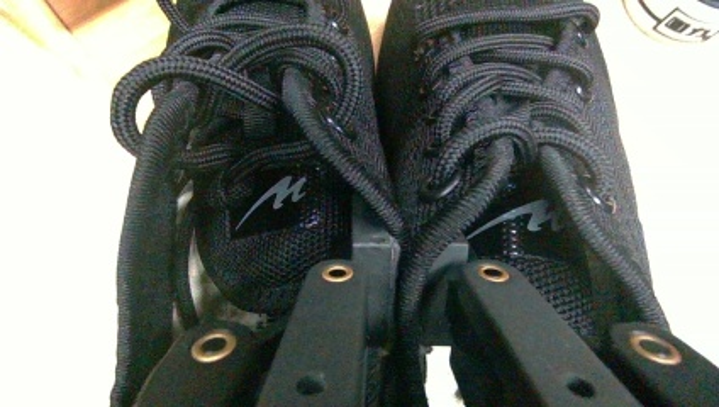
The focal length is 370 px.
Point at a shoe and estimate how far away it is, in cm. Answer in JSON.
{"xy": [255, 148], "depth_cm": 9.7}
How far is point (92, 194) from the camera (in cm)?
20.1
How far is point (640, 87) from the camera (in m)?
0.226
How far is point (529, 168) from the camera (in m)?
0.090
